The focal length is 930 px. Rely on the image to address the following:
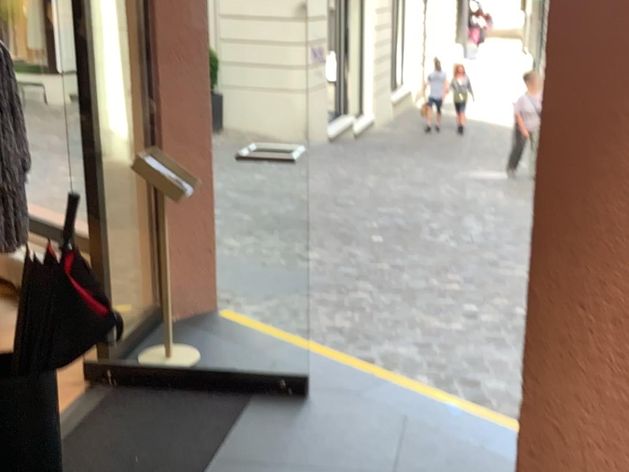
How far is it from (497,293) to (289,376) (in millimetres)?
1680

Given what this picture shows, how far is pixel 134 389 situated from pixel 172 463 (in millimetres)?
610

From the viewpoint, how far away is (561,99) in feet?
6.50

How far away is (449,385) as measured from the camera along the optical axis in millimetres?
3819

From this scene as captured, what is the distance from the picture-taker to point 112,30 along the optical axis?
417cm

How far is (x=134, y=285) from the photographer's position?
429cm

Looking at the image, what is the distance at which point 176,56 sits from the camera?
4.23m

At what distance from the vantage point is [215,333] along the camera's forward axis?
13.2ft

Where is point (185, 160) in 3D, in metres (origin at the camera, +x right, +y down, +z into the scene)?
(-0.59, -0.35, 4.37)

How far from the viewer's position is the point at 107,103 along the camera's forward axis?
4299 mm

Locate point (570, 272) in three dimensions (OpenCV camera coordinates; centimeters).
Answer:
(58, 8, 206)

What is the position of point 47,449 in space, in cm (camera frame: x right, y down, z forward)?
(-75, 61, 270)

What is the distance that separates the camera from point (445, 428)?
128 inches

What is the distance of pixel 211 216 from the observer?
4.56m
